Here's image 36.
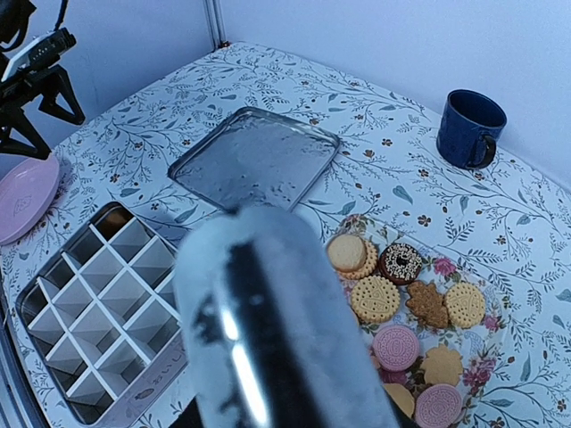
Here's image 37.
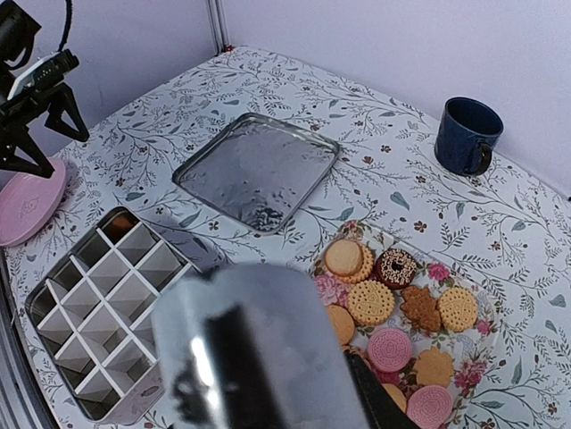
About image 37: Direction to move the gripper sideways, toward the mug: right.
